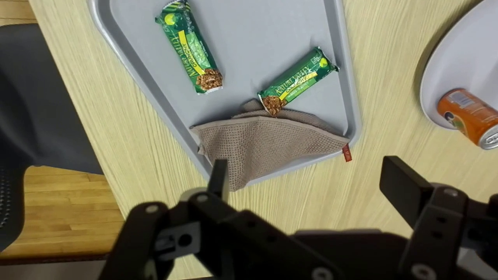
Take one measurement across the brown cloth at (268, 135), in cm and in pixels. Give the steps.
Real size ~ 20.1 cm
Endpoints: (208, 159), (317, 117)
Size in the image = sqrt((317 - 208)**2 + (159 - 117)**2) = 117 px
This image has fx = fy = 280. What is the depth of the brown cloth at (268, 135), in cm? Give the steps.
Depth = focal length * real size / size in the image = 280 * 20.1 / 117 = 48.1 cm
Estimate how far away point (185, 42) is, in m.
0.37
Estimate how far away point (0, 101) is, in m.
0.71
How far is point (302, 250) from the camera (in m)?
0.08
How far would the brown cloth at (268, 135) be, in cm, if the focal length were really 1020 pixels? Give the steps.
Depth = focal length * real size / size in the image = 1020 * 20.1 / 117 = 175.2 cm
